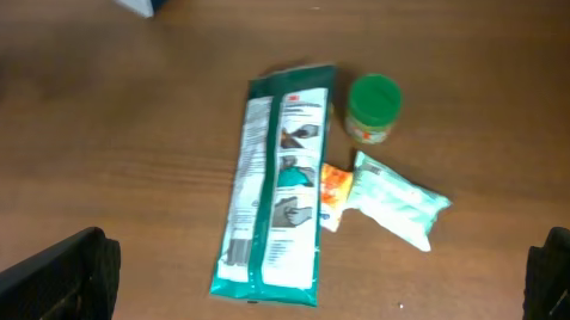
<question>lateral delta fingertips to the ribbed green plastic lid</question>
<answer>Close to 3.5 inches to the right.</answer>
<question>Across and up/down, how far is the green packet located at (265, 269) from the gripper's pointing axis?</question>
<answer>To line the gripper up with the green packet located at (265, 269) in its own frame, it should move 1.6 inches to the left and 10.5 inches down.</answer>
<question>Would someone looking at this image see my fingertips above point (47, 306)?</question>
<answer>Yep.</answer>
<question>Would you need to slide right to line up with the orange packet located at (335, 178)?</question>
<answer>Yep</answer>
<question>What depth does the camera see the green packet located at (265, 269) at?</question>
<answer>Roughly 16.9 inches from the viewpoint.</answer>
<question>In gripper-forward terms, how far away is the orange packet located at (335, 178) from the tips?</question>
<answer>13.5 inches from the fingertips.</answer>
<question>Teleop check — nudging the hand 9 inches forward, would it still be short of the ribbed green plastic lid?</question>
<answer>Yep</answer>
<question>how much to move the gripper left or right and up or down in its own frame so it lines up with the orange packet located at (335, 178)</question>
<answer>It's 1.6 inches to the right and 8.4 inches down in the gripper's frame.</answer>
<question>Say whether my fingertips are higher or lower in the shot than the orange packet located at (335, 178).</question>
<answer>In the shot, the fingertips appear lower than the orange packet located at (335, 178).</answer>
